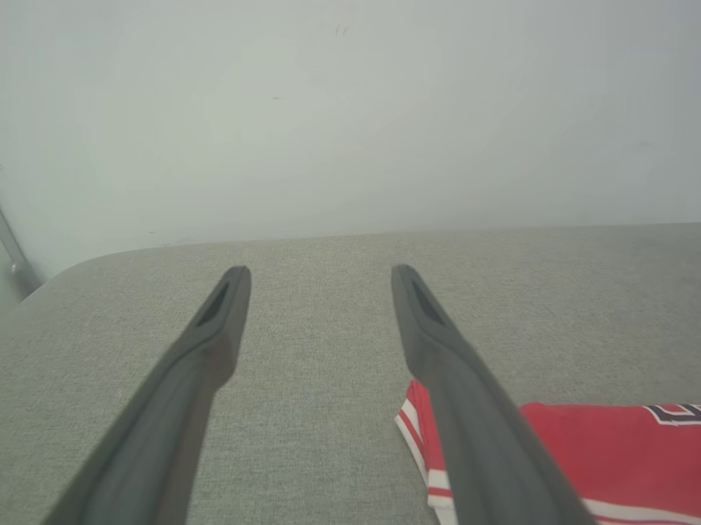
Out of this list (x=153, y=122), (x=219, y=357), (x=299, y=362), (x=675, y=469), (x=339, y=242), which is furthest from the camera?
(x=153, y=122)

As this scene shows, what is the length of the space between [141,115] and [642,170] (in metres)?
0.905

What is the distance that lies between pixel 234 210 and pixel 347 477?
55.4cm

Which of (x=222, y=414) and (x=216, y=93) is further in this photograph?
(x=216, y=93)

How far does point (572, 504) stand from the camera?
0.051 m

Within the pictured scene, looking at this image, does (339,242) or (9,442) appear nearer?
(9,442)

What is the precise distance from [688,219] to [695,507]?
776 mm

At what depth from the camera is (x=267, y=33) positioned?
52.2 cm

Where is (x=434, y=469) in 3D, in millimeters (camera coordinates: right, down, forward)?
(46, 114, 202)

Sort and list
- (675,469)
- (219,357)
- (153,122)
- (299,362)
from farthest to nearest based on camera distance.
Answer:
1. (153,122)
2. (299,362)
3. (675,469)
4. (219,357)

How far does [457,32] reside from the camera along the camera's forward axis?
0.537 meters

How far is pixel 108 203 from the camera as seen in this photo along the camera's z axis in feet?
2.139

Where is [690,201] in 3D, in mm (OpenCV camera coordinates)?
(673, -121, 708)

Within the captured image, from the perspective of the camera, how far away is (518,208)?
693 mm

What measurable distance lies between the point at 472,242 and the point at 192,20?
51.8 cm

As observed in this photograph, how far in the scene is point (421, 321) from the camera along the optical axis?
8.4 centimetres

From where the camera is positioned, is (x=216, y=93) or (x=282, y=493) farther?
(x=216, y=93)

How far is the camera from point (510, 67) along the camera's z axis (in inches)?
22.30

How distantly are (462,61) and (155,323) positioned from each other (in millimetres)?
569

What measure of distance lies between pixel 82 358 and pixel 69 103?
0.496 meters

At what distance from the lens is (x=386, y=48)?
0.542m

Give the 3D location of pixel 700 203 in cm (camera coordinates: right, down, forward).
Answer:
(70.0, -11.7, 71.2)

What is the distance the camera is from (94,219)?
2.189 feet
